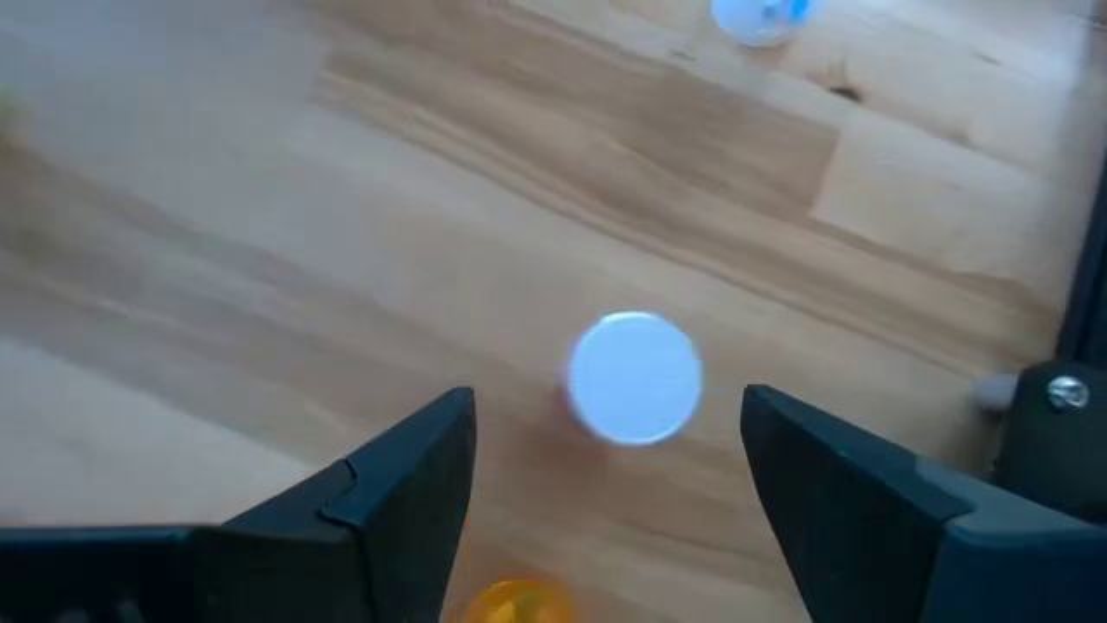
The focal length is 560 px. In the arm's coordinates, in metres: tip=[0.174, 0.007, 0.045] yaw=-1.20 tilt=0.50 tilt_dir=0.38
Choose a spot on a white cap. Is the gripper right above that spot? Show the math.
White cap: at (635, 369)
Spot straight below the gripper: (619, 408)
Error right in the image ≈ 0.003 m
Error up in the image ≈ 0.007 m
Image right, in the arm's axes = (cos(yaw), sin(yaw)) = (cos(-1.20), sin(-1.20)) = (0.362, -0.932)
Image up, in the arm's axes = (-sin(yaw), cos(yaw)) = (0.932, 0.362)
Move = error right * image right + error up * image up = 0.003 * (0.362, -0.932) + 0.007 * (0.932, 0.362) = (0.008, 0.000) m
Target = tip + move = (0.174, 0.007) + (0.008, 0.000) = (0.182, 0.007) m
Distance to move = sqrt(0.008^2 + 0.000^2) = 0.008 m
Lined up (within 0.02 m)? 0.008 < 0.02, so yes
